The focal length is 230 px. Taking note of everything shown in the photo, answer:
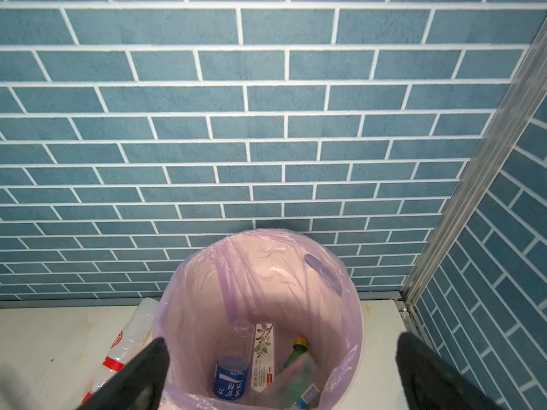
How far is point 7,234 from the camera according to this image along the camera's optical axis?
517 mm

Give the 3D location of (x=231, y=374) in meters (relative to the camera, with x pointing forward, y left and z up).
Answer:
(0.422, 0.079, -0.296)

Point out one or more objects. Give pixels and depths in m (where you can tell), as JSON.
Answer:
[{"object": "blue-labelled bottle", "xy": [230, 379], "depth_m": 0.418}, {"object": "green bottle", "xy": [297, 353]}]

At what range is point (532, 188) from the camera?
0.359 metres

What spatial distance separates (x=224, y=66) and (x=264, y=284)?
0.367 metres

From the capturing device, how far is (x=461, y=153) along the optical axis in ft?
1.326

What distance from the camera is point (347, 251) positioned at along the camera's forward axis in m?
0.565

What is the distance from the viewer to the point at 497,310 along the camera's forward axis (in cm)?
41.1

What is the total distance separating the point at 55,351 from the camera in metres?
0.543

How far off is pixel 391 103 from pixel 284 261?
12.00 inches

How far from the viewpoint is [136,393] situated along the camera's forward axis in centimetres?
7.4

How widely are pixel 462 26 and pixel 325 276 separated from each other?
0.377 metres

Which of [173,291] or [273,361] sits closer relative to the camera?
[173,291]

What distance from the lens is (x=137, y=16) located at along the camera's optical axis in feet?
0.978

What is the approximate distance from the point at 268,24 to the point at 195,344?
17.76 inches

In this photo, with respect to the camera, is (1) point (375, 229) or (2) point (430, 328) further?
(2) point (430, 328)

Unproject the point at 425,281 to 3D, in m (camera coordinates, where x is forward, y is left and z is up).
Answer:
(0.597, -0.402, -0.190)

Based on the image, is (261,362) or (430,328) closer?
(261,362)
